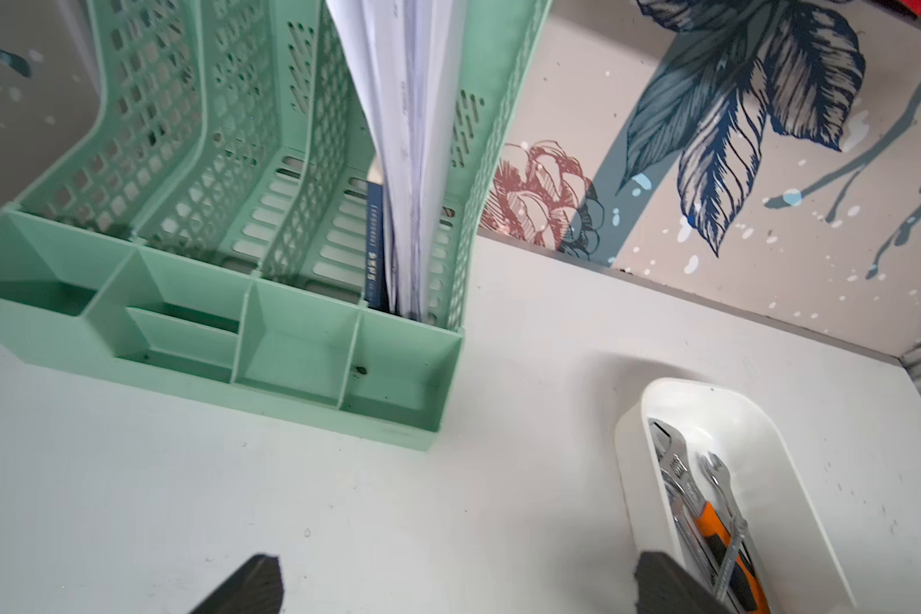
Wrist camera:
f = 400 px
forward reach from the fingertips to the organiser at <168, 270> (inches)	9
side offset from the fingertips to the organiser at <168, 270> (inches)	9 to the left
